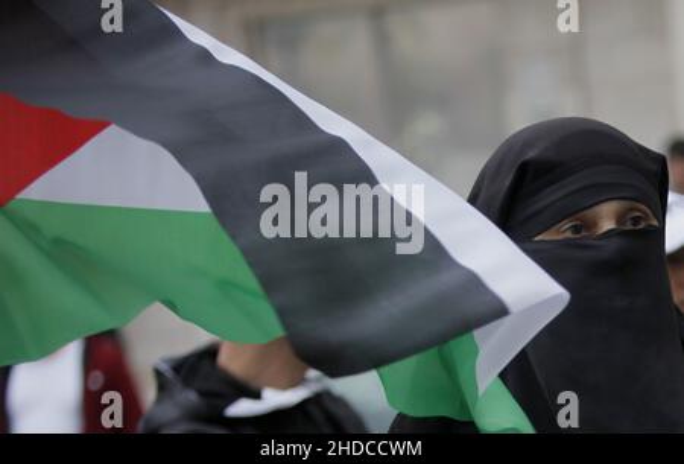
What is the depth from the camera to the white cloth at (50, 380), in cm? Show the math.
Opposite edges: (75, 340), (74, 433)
Real size across the view ≈ 28.7 cm
Apparent size = √((75 − 74)² + (433 − 340)²) = 93 px
Focal length ≈ 3320 px
Depth = focal length × real size / apparent size = 3320 × 28.7 / 93 = 1024.6 cm
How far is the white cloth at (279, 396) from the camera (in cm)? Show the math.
Opposite edges: (229, 417), (326, 378)
Real size across the view ≈ 25.4 cm
Apparent size = √((326 − 229)² + (417 − 378)²) = 105 px
Depth = focal length × real size / apparent size = 3320 × 25.4 / 105 = 803.1 cm
